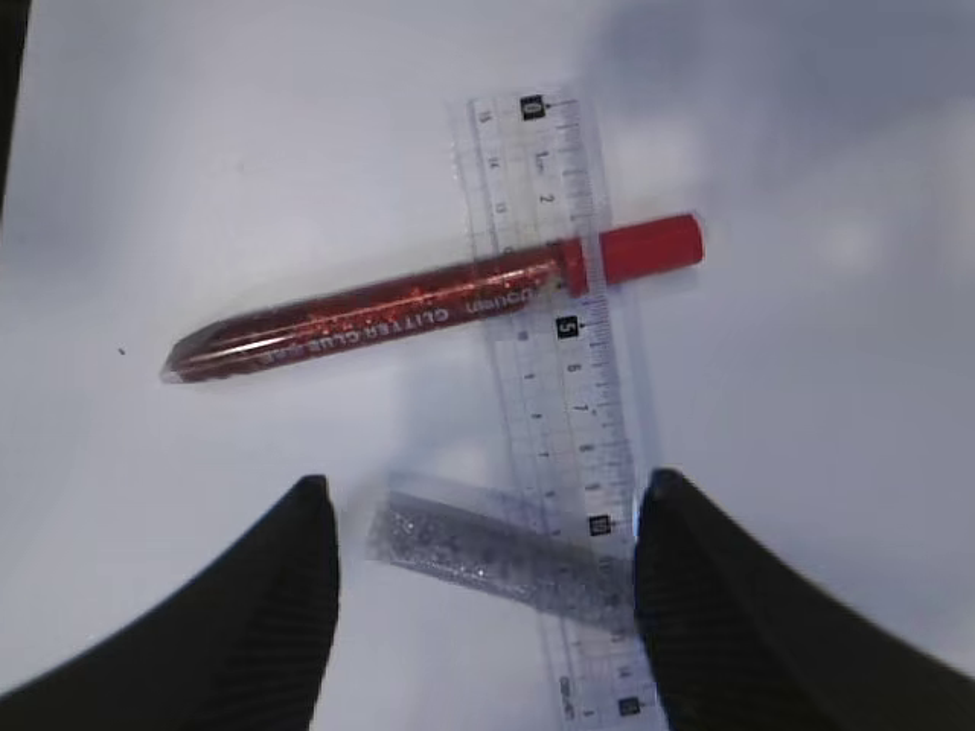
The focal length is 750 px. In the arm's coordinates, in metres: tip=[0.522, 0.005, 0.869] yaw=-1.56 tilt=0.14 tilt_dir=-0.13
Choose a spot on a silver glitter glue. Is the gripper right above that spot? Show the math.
Silver glitter glue: at (495, 556)
Going straight down, the gripper lands at: (472, 350)
Offset right in the image ≈ 0.006 m
Offset up in the image ≈ -0.050 m
Image right, in the arm's axes = (cos(yaw), sin(yaw)) = (cos(-1.56), sin(-1.56)) = (0.011, -1.000)
Image up, in the arm's axes = (-sin(yaw), cos(yaw)) = (1.000, 0.011)
Move = offset right × image right + offset up × image up = 0.006 × (0.011, -1.000) + (-0.050) × (1.000, 0.011) = (-0.050, -0.007) m
New position = tip + move = (0.522, 0.005) + (-0.050, -0.007) = (0.472, -0.002) m
Length of the move = √((-0.050)² + (-0.007)²) = 0.050 m
Lined up (within 0.02 m)? 0.050 ≥ 0.02, so no
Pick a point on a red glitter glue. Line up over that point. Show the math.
Red glitter glue: at (433, 300)
Going straight down, the gripper lands at: (472, 350)
Offset right in the image ≈ -0.009 m
Offset up in the image ≈ 0.016 m
Image right, in the arm's axes = (cos(yaw), sin(yaw)) = (cos(-1.56), sin(-1.56)) = (0.011, -1.000)
Image up, in the arm's axes = (-sin(yaw), cos(yaw)) = (1.000, 0.011)
Move = offset right × image right + offset up × image up = -0.009 × (0.011, -1.000) + 0.016 × (1.000, 0.011) = (0.016, 0.009) m
New position = tip + move = (0.522, 0.005) + (0.016, 0.009) = (0.538, 0.014) m
Length of the move = √(0.016² + 0.009²) = 0.018 m
Lined up to begin with (within 0.02 m)? 0.018 < 0.02, so yes
